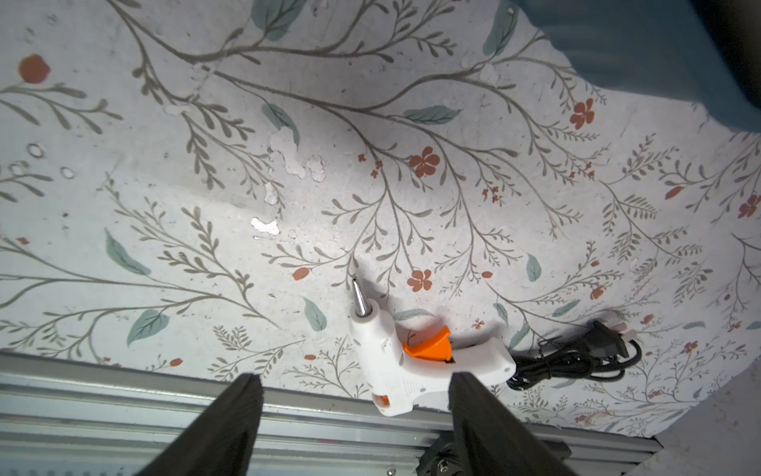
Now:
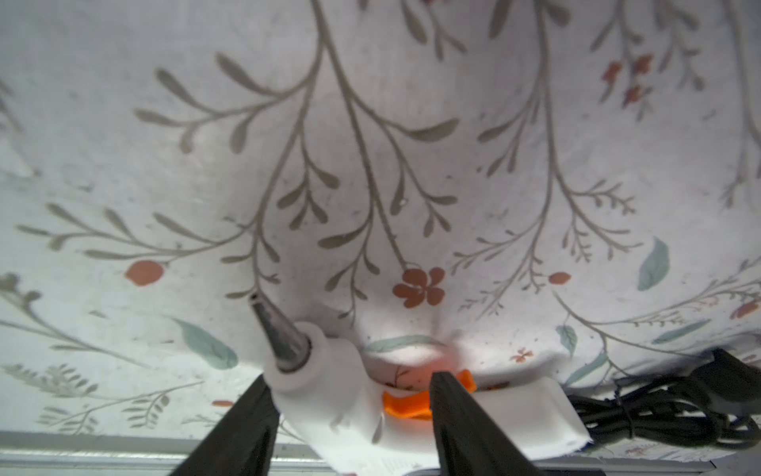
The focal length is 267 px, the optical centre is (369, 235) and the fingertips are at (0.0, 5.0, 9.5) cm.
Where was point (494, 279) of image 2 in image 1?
[455, 275]
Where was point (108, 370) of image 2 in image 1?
[261, 330]
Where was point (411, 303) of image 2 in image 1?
[416, 289]
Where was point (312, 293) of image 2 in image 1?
[370, 283]
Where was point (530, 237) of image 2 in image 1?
[468, 254]
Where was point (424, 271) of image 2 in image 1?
[421, 271]
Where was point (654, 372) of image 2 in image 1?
[562, 338]
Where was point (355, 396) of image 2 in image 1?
[391, 333]
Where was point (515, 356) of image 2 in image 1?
[474, 324]
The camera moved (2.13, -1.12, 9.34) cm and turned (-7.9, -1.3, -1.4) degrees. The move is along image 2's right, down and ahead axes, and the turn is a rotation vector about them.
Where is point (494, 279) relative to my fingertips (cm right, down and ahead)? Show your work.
Same point in image 1: (455, 275)
Lens distortion: small
Corrected for the turn = (455, 275) rotated by (7.9, 1.3, 1.4) degrees = (460, 240)
Parallax in y = 240 - 279 = -39 px
Pixels from centre = 240 - 235 = 5 px
Depth = (focal length * move down - pixels from centre * move ahead) / parallax = (267 * (-1.12) - 5 * 9.34) / (-39) = (-299.04 - 46.7) / (-39) = -345.74 / (-39) = 8.9 cm
Right of the camera = (x - centre x) * depth / focal length = (494 - 369) * 8.9 / 267 = 4.2 cm
Down from the camera = (y - centre y) * depth / focal length = (279 - 235) * 8.9 / 267 = 1.5 cm
From the fingertips = (right, down, depth) - fingertips = (4.2, 1.5, 8.9) - (0.0, 5.0, 9.5) = (4.2, -3.5, -0.6) cm
Between the fingers? no
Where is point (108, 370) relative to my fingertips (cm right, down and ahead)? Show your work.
Same point in image 1: (261, 330)
Lens distortion: small
Corrected for the turn = (261, 330) rotated by (7.9, 1.3, 1.4) degrees = (270, 287)
Parallax in x = 270 - 108 = 162 px
Pixels from centre = 270 - 369 = -99 px
Depth = (focal length * move right - pixels from centre * move ahead) / parallax = (267 * 2.13 - (-99) * 9.34) / 162 = (568.71 - (-924.66)) / 162 = 1493.37 / 162 = 9.2 cm
Right of the camera ≈ -9.0 cm
Down from the camera ≈ 4.4 cm
From the fingertips = (right, down, depth) - fingertips = (-9.0, 4.4, 9.2) - (0.0, 5.0, 9.5) = (-9.0, -0.6, -0.3) cm
Between the fingers? no
